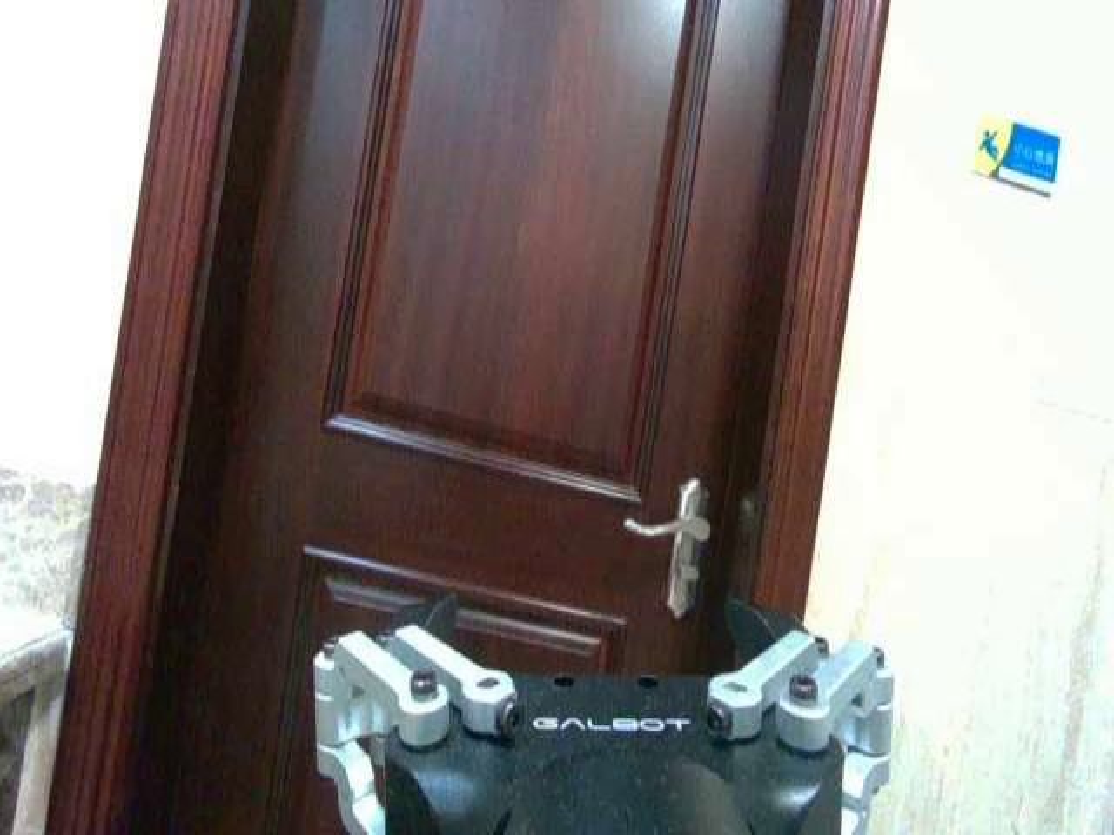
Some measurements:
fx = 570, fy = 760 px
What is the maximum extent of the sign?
Roughly 11.3 cm.
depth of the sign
Roughly 76.8 cm.
